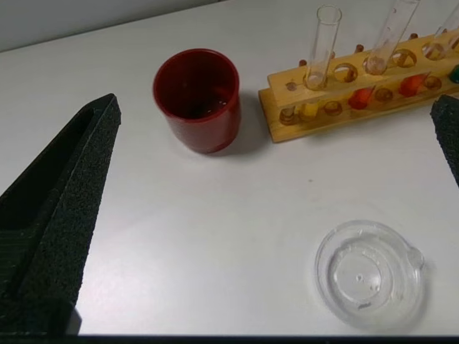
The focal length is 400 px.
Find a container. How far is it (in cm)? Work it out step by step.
Position in the image: (368, 273)
Edges: (316, 277), (424, 277)
Apparent span = 424 - 316 = 108 px
Physical span ≈ 10.1 cm
Depth = focal length × physical span / apparent span = 400 × 10.1 / 108 = 37.4 cm
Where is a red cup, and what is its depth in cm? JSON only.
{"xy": [196, 91], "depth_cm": 44.4}
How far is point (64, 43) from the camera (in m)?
0.523
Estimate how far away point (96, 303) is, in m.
0.382
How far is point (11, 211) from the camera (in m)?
0.079
